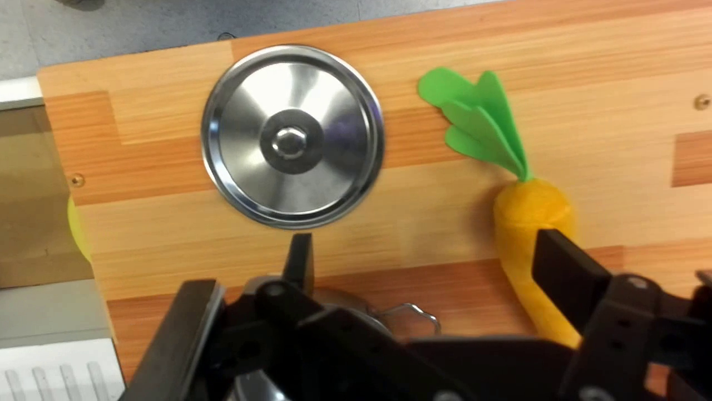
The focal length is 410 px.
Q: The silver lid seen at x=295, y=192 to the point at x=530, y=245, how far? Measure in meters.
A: 0.125 m
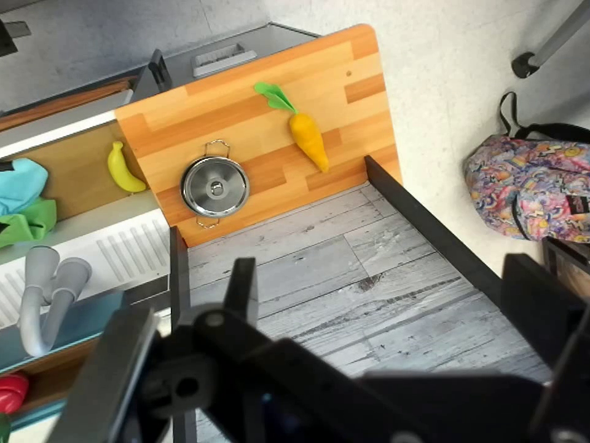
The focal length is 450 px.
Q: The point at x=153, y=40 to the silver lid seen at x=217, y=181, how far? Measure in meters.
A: 0.643 m
